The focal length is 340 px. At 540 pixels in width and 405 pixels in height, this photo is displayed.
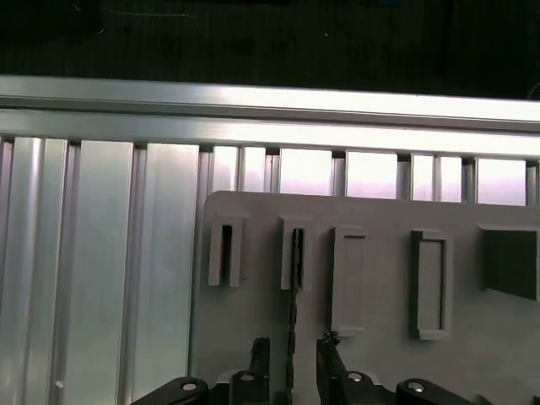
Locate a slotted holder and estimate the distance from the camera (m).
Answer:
(305, 254), 0.171 m

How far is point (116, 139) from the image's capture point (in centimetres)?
19.8

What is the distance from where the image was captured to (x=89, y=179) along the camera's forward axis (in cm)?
19.6

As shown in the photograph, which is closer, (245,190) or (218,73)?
(245,190)

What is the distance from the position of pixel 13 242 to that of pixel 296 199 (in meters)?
0.167

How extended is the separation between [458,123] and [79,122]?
229 mm

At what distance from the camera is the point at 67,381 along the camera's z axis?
19.1cm

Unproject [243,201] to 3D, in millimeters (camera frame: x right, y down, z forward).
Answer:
(-14, -3, 192)

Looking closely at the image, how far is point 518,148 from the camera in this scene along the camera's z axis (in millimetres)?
202

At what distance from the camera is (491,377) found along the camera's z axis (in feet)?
0.622

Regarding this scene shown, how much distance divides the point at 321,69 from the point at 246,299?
0.987 metres

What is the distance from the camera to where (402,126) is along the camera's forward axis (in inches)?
8.01

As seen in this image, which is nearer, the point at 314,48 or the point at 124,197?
the point at 124,197

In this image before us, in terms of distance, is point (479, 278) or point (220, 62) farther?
point (220, 62)

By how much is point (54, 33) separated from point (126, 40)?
21.9 centimetres

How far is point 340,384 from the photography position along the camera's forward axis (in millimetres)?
114

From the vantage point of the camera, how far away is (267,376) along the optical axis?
11.7 cm

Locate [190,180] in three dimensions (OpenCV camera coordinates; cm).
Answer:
(-4.6, -1.6, 19.8)
